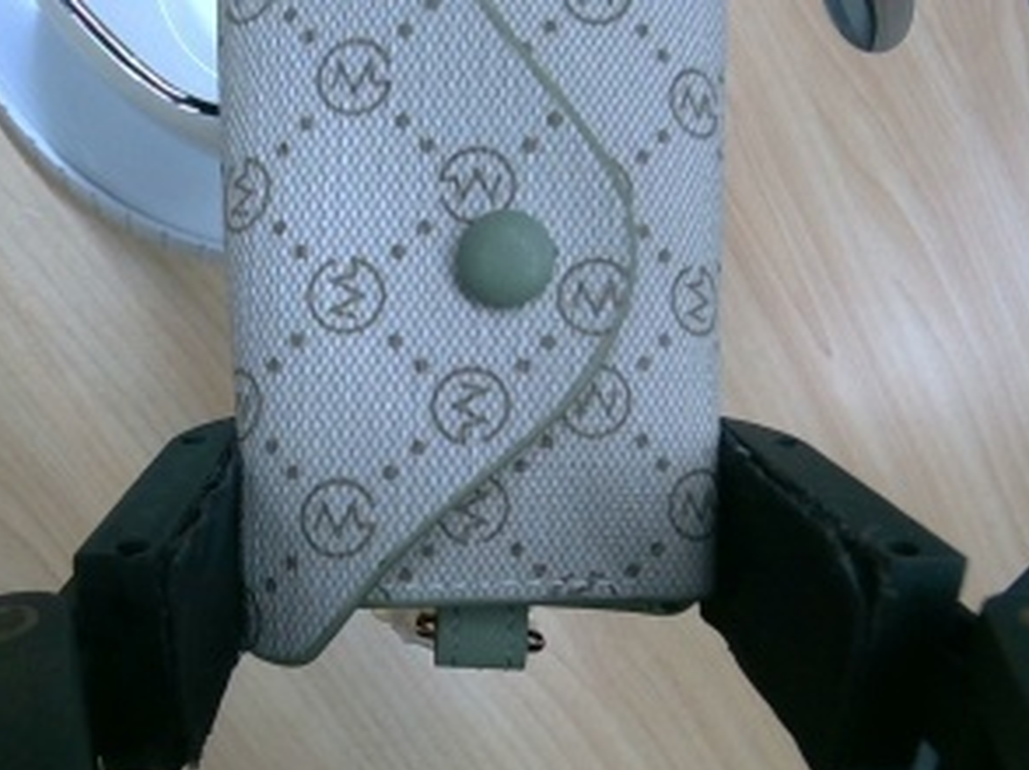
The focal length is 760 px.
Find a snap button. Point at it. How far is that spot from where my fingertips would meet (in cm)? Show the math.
Where the fingertips would meet: at (475, 463), depth ≈ 11.2 cm
Snap button: at (505, 260), depth ≈ 7.7 cm
Forward = object depth - fingertip depth = 7.7 - 11.2 = -3.5 cm
Right of the fingertips ≈ 0.0 cm
Down from the fingertips ≈ -2.3 cm
Distance = √(forward² + right² + down²) = √((-3.5)² + 0.0² + (-2.3)²) = 4.2 cm
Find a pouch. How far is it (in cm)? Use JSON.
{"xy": [470, 316], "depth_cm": 8.0}
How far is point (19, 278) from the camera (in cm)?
20.6
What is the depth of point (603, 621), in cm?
26.2
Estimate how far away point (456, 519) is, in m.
0.083
